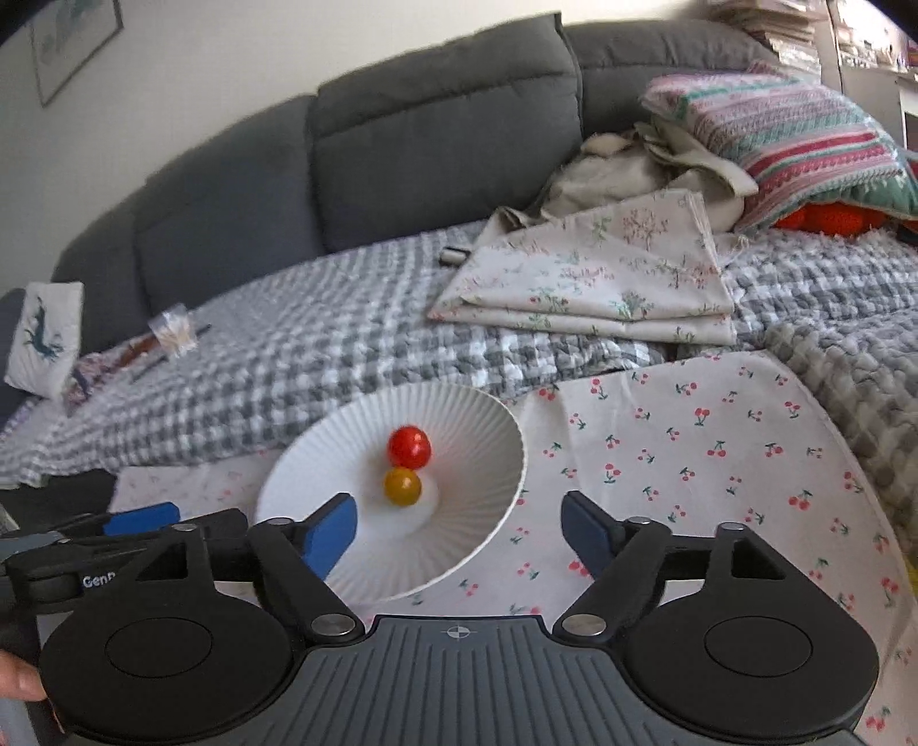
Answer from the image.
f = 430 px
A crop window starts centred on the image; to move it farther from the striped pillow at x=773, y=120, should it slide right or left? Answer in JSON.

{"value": "left"}

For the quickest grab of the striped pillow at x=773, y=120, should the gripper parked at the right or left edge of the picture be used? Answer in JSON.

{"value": "right"}

